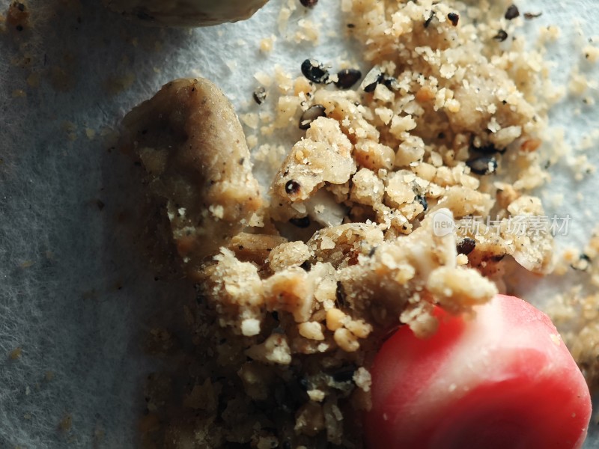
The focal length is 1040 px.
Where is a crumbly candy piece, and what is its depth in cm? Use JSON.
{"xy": [196, 165], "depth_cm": 11.2}
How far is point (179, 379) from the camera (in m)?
0.12
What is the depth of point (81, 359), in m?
0.12
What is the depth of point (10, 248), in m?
0.12
